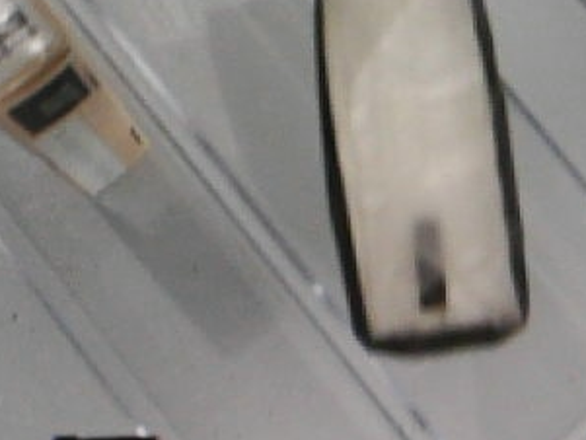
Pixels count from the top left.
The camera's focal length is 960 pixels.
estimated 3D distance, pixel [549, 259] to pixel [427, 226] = 6.4 inches
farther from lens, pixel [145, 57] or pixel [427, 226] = pixel [145, 57]
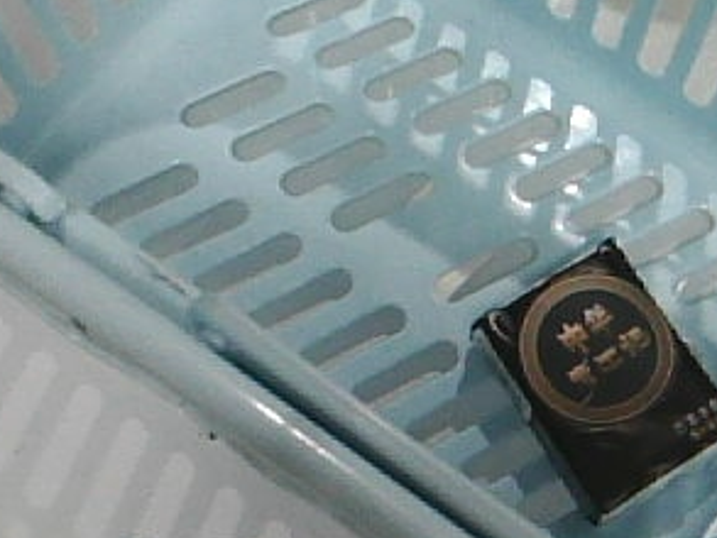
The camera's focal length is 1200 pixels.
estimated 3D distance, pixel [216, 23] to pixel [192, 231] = 3.2 inches
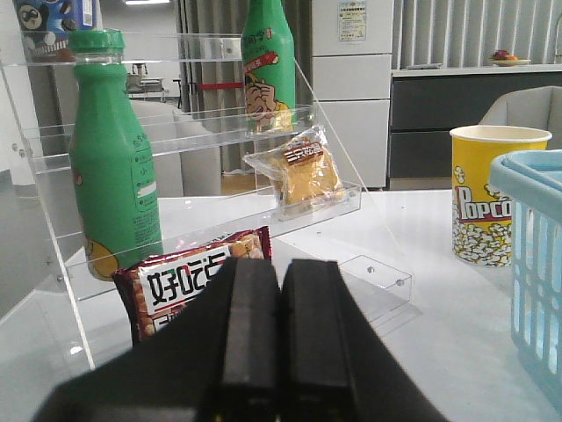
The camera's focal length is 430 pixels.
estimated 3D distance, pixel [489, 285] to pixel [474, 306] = 2.4 inches
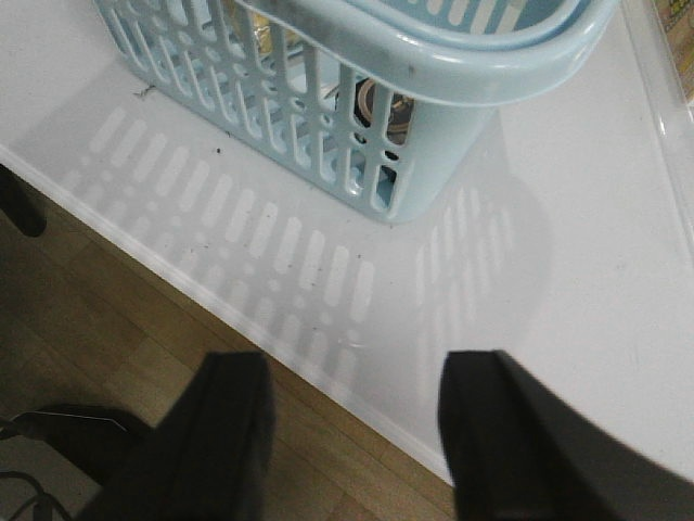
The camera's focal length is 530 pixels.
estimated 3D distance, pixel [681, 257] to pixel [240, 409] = 15.0 inches
